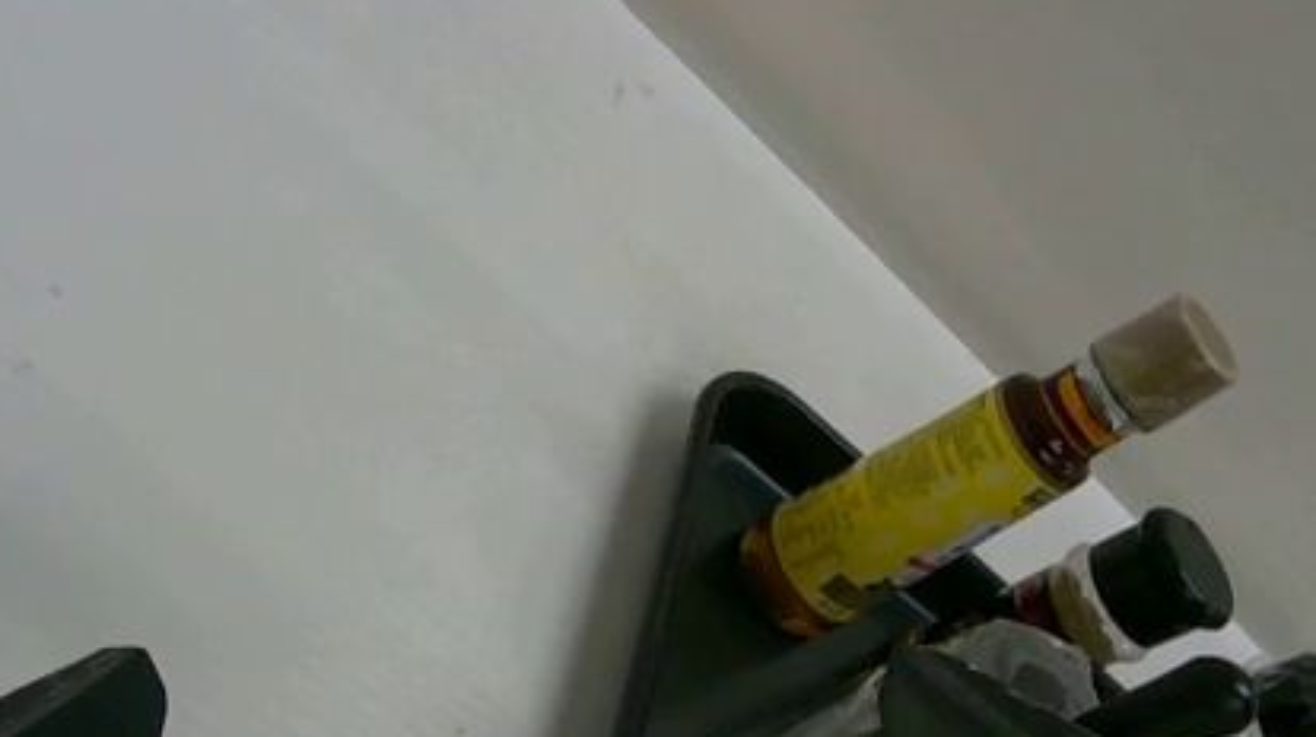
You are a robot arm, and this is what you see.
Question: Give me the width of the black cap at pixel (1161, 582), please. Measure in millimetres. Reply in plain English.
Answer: The black cap at pixel (1161, 582) is approximately 40 millimetres in width.

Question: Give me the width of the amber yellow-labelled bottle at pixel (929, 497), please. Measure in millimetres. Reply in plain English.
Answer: The amber yellow-labelled bottle at pixel (929, 497) is approximately 36 millimetres in width.

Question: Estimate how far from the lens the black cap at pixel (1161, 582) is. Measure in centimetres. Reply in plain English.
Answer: The camera is separated from the black cap at pixel (1161, 582) by 36.4 centimetres.

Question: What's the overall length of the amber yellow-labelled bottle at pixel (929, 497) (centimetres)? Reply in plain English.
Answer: The object referred to as the amber yellow-labelled bottle at pixel (929, 497) is roughly 15.2 centimetres long.

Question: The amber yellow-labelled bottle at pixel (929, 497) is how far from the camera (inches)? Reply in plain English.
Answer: From where the picture was taken, the amber yellow-labelled bottle at pixel (929, 497) is about 14.0 inches away.

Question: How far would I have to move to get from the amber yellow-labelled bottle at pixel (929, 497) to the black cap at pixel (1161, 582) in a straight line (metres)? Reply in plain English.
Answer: Going straight from the amber yellow-labelled bottle at pixel (929, 497) to the black cap at pixel (1161, 582) covers 0.077 metres.

